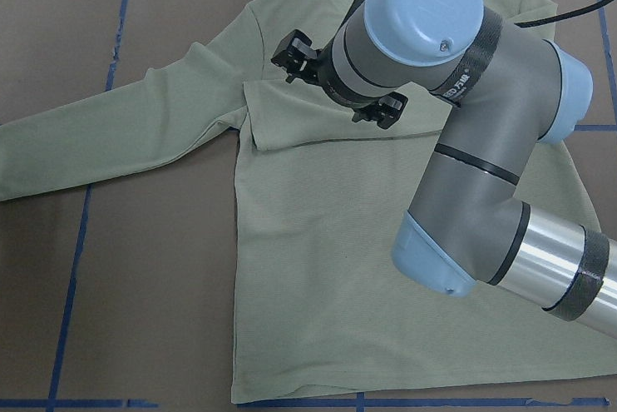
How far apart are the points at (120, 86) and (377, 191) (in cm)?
44.4
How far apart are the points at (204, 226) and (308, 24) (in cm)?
37.6
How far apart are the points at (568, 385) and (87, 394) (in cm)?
63.0
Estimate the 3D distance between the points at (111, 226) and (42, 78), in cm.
29.3
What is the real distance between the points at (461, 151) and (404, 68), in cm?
7.8
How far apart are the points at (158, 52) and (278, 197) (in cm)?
32.4
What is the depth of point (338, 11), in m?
0.971
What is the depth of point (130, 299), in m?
0.799
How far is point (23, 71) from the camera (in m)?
0.930
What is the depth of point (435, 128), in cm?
89.7
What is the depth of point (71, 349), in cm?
77.7
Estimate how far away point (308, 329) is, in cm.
78.5
